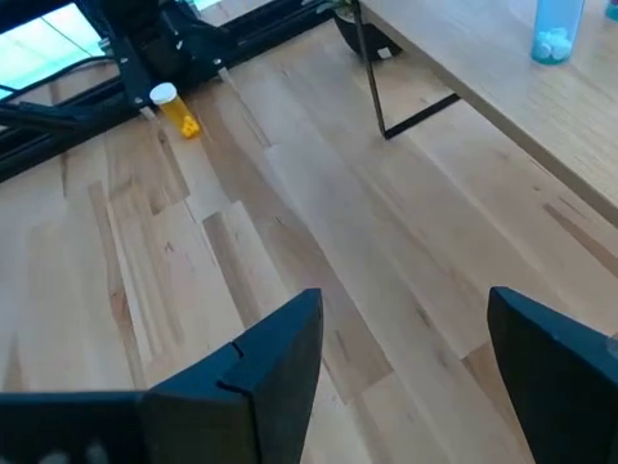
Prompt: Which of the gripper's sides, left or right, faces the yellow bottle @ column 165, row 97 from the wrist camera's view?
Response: left

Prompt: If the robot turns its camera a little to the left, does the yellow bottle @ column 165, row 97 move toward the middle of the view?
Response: yes

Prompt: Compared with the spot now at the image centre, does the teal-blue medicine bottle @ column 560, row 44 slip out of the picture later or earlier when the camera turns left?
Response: earlier

